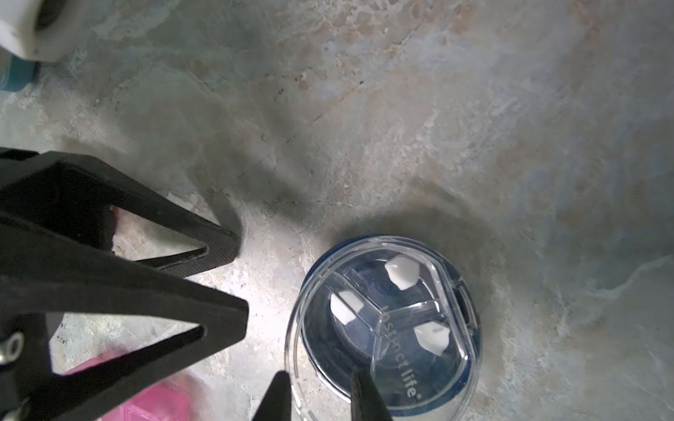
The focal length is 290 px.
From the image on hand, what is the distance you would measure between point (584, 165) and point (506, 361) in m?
0.081

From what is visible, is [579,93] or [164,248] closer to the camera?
[579,93]

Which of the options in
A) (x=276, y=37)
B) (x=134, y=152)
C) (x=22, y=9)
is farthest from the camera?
(x=134, y=152)

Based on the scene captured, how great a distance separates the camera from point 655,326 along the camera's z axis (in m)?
0.122

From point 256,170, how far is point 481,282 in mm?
116

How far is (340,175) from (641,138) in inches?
4.38

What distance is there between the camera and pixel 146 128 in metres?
0.160

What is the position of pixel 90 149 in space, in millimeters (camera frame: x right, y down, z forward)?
(-154, -35, 170)

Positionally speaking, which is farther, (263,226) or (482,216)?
(263,226)

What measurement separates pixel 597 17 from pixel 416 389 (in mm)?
154

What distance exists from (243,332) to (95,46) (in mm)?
177

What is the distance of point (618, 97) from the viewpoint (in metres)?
0.118

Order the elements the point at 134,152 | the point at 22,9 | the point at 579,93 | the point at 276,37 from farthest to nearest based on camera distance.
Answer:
the point at 134,152, the point at 276,37, the point at 579,93, the point at 22,9

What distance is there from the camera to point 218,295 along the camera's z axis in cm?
10.5

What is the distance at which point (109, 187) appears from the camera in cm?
11.5

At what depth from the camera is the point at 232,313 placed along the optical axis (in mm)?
107

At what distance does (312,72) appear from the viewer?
13.8cm

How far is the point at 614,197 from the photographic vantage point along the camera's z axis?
121 mm

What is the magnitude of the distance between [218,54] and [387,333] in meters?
0.154

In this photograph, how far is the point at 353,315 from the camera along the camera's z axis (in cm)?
14.2

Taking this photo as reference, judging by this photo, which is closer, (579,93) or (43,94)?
(579,93)

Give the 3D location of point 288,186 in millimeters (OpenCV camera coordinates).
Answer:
(-25, -11, 146)

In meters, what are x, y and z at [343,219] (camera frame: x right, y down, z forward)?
(0.002, 0.004, 0.142)
